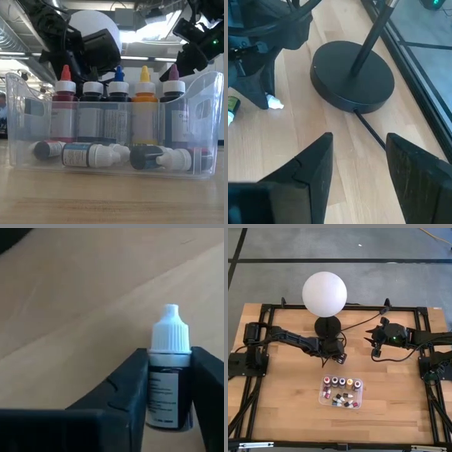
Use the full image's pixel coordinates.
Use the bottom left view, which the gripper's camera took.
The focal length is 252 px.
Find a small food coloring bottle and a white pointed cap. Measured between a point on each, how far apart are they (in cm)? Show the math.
Small food coloring bottle: pixel (168, 382), depth ~ 9.1 cm
White pointed cap: pixel (170, 328), depth ~ 9.8 cm
Offset across the image ~ 1.9 cm
Depth offset = 9.8 - 9.1 = 0.7 cm
Distance = sqrt(offset across the image**2 + depth offset**2) = sqrt(1.9**2 + 0.7**2) = 2.0 cm
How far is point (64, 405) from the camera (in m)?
0.102
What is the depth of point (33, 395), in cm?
10.0
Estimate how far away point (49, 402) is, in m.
0.101
